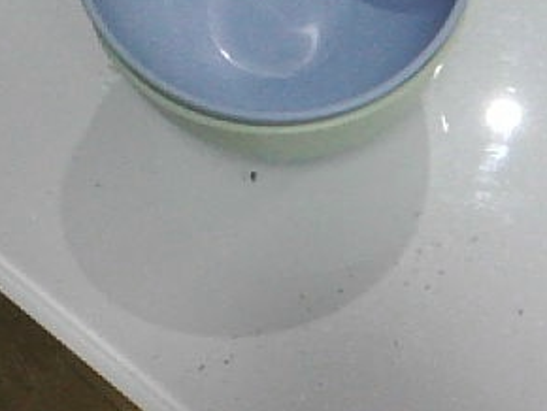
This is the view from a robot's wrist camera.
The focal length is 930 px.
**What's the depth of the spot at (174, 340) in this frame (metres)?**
The spot at (174, 340) is at a depth of 0.336 m.

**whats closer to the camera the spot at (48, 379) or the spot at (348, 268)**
The nearer to the camera, of the spot at (48, 379) and the spot at (348, 268), is the spot at (348, 268).

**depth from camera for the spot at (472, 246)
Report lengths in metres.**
The depth of the spot at (472, 246) is 0.343 m.

